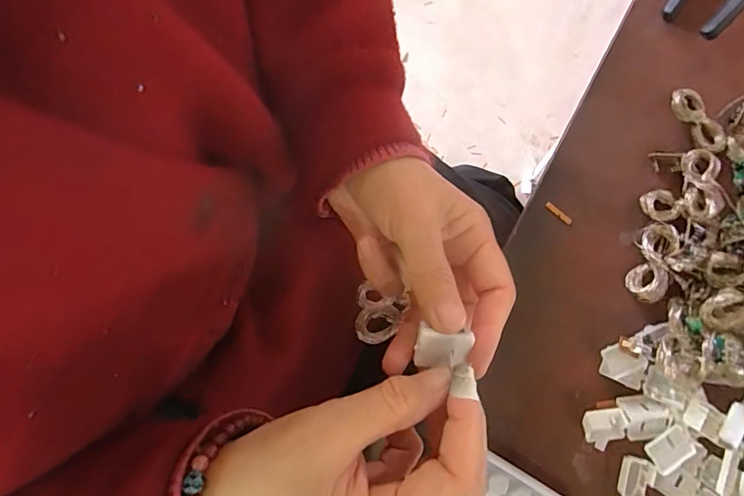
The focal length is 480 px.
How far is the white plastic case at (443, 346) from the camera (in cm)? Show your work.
Opposite edges: (414, 345), (473, 345)
True size ≈ 2.8 cm
Size in the image = 473 − 414 = 59 px
Depth = focal length × true size / size in the image = 480 × 2.8 / 59 = 22.8 cm
